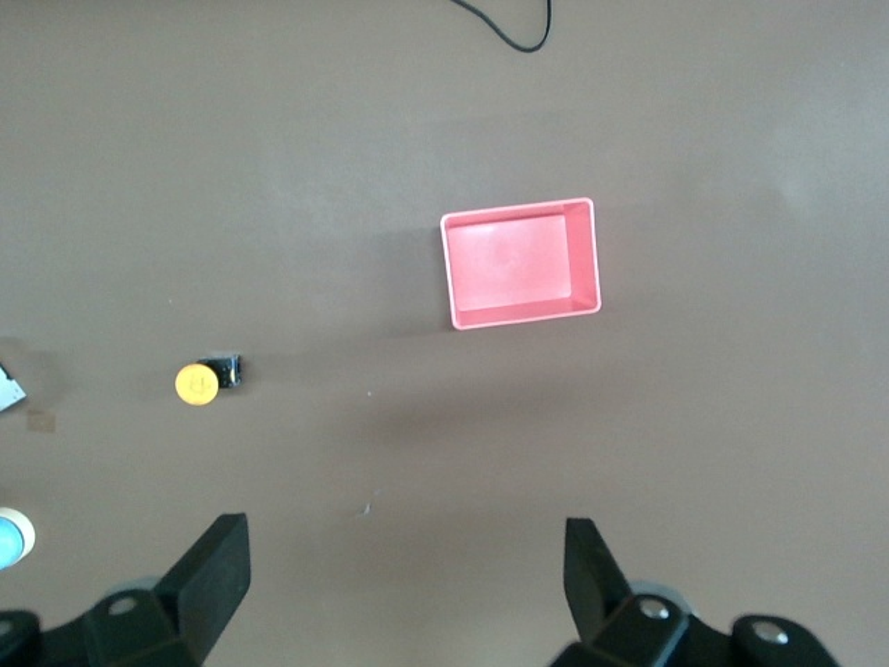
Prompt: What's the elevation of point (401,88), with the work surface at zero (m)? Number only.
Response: 0.000

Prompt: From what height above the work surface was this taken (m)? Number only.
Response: 0.576

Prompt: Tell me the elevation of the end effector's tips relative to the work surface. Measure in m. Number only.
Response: 0.422

